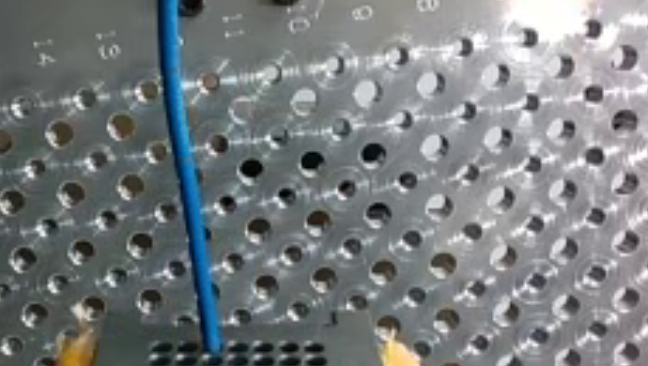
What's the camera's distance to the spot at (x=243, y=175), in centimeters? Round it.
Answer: roughly 28 centimeters
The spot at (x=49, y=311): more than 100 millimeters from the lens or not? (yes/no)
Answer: yes
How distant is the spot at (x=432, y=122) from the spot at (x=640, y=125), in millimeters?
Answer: roughly 67 millimeters
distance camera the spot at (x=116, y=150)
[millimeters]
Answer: roughly 271 millimeters
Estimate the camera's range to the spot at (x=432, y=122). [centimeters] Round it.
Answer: roughly 28 centimeters
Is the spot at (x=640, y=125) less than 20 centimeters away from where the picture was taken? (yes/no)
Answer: no
